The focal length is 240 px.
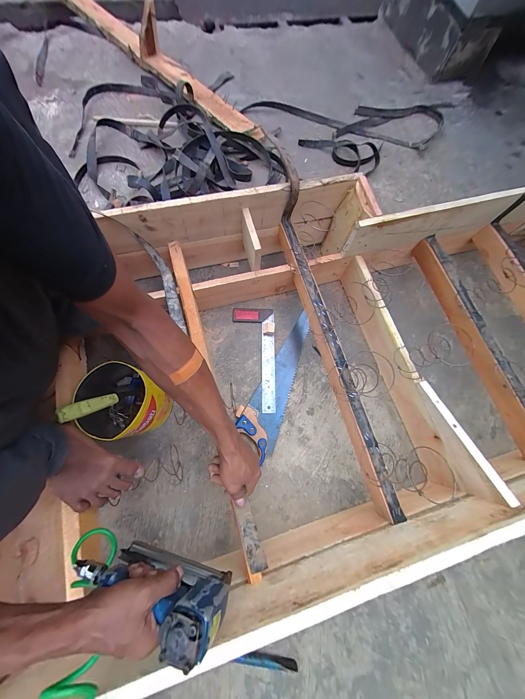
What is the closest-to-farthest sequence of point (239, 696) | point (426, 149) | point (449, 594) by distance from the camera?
point (239, 696) < point (449, 594) < point (426, 149)

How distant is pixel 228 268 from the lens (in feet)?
2.49

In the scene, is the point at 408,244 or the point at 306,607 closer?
the point at 306,607

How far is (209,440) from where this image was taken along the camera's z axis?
0.61 metres

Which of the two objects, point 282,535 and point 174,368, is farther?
point 282,535

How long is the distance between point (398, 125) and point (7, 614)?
1847 millimetres

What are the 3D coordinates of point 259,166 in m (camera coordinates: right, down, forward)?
(-0.010, -0.666, 0.865)

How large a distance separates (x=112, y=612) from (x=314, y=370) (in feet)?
1.87

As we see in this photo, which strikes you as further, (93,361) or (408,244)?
(408,244)

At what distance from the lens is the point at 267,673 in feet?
1.57

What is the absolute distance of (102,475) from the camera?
0.44 meters

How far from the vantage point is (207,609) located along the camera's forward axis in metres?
0.28

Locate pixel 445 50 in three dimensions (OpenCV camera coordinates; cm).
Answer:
(94.9, -155.0, 123.2)

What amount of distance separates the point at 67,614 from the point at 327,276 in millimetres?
813

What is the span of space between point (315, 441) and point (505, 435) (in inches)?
20.71

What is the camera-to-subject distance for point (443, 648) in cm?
51.0

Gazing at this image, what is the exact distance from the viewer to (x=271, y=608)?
35.1 cm

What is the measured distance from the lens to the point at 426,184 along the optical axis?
0.95 metres

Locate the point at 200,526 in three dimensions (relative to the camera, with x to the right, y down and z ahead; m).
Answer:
(-0.143, 0.412, 0.552)

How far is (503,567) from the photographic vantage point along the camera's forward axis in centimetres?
55.7

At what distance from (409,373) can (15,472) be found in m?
0.72

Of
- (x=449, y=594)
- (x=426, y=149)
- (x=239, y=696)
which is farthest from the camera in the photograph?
(x=426, y=149)

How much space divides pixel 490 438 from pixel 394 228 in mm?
629
